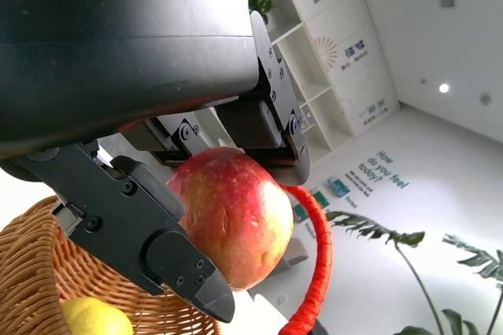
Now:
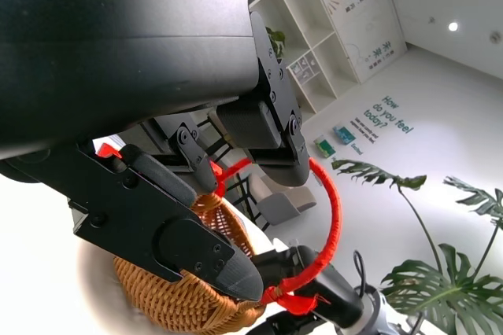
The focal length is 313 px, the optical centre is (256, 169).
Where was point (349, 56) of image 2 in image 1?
[345, 111]
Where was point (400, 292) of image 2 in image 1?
out of view
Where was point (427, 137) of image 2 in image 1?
[423, 193]
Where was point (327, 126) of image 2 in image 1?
[321, 177]
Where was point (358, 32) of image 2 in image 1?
[353, 89]
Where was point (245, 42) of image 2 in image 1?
moved
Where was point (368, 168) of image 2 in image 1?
[363, 221]
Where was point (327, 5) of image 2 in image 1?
[323, 62]
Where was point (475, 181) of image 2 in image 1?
[475, 240]
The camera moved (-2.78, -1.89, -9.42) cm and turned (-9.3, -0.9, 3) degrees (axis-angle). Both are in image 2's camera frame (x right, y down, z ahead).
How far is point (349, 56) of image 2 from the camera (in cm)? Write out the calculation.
Match in image 1: (345, 111)
Lens distortion: small
Without the rotation = (345, 111) rotated by (9.3, 0.9, -3) degrees = (350, 51)
Parallax in y = 51 − 56 = -5 px, too small to triangulate
Depth ≈ 382.7 cm
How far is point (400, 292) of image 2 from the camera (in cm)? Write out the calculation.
Match in image 1: out of view, so can't triangulate
Depth ≈ 156.5 cm
